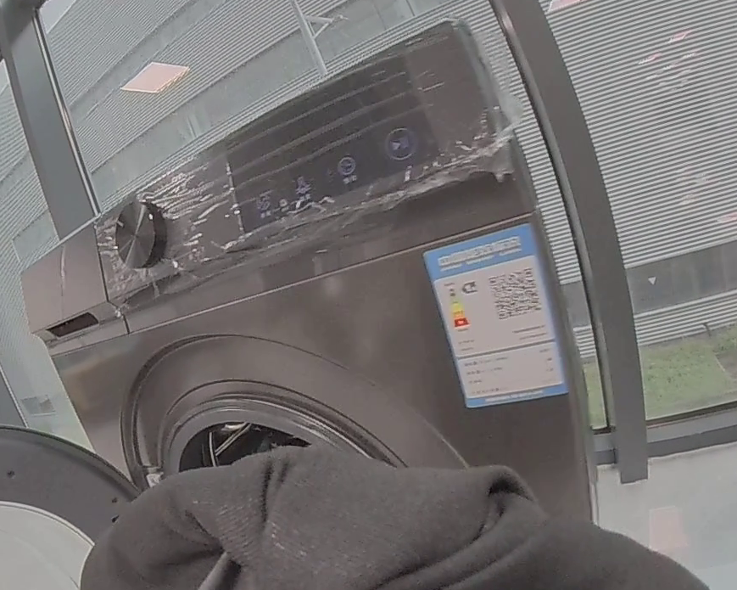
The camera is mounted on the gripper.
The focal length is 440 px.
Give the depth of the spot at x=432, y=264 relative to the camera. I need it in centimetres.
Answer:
27.9
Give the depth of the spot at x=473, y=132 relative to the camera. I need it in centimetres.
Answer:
24.0
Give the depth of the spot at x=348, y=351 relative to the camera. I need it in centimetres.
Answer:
32.0
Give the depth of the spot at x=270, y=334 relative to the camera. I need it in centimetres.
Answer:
33.9
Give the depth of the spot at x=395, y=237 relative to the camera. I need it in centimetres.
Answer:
28.1
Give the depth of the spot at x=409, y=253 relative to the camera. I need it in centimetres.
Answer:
28.1
